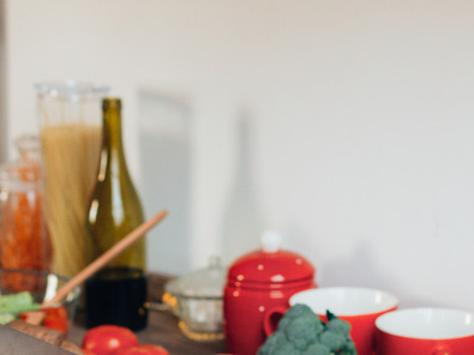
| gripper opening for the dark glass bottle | 0.08 m. |
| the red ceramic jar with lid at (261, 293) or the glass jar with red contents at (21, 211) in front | The red ceramic jar with lid. |
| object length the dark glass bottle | 0.32 m. |
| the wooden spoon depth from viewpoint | 1.86 m. |
